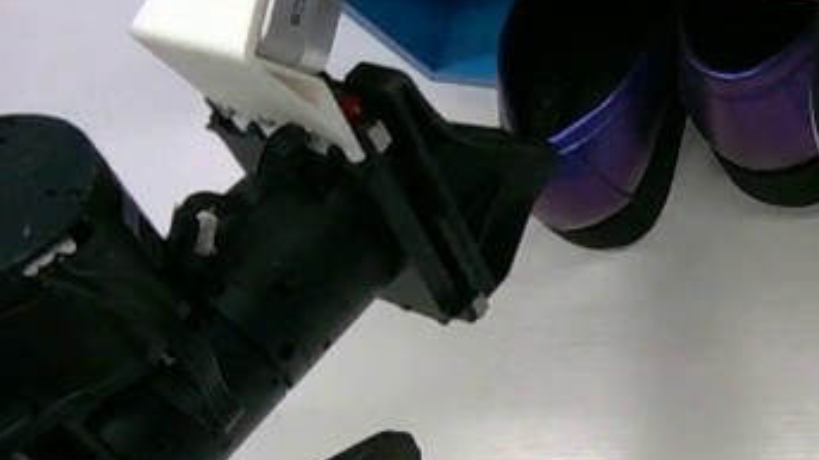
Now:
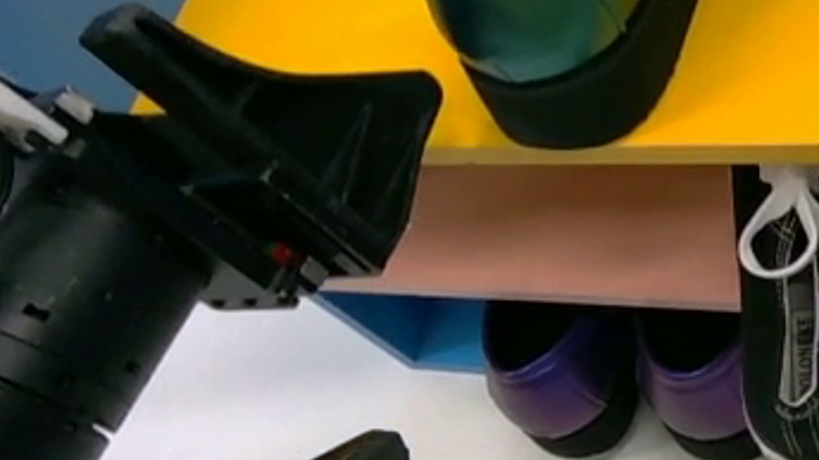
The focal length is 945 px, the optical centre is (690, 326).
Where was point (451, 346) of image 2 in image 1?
[472, 56]
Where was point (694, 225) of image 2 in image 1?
out of view
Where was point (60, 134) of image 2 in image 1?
moved
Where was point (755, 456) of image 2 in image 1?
out of view
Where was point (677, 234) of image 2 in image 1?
out of view
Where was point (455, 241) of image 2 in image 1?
out of view
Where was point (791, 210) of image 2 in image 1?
out of view
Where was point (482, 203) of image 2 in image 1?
out of view
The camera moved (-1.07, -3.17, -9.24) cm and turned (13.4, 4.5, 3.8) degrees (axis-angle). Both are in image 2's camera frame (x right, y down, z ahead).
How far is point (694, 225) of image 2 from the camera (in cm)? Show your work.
Same point in image 1: out of view, so can't triangulate
Depth by eye: about 47.7 cm
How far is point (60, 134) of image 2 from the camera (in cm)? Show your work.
Same point in image 1: it moved, so can't triangulate
Depth by eye: about 24.5 cm
